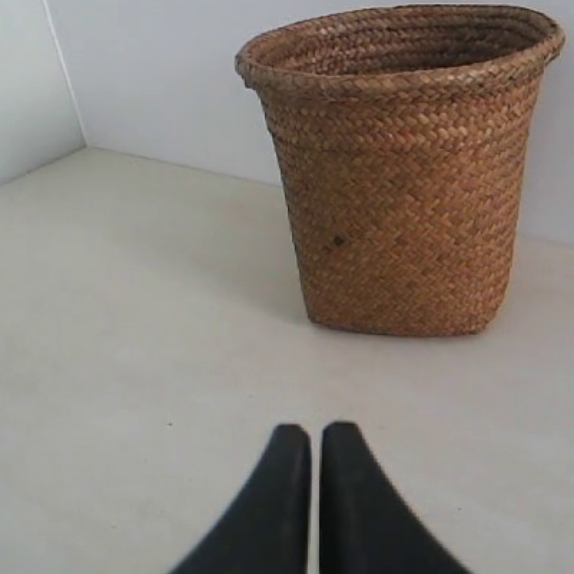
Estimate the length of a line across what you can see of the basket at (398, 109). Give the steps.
True span ~ 31.6 cm
Edges: (399, 7), (405, 334)
Span in pixels = sqrt((405 - 399)**2 + (334 - 7)**2) = 327 px
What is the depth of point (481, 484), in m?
0.480
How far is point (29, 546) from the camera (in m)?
0.481
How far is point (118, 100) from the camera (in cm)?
104.0
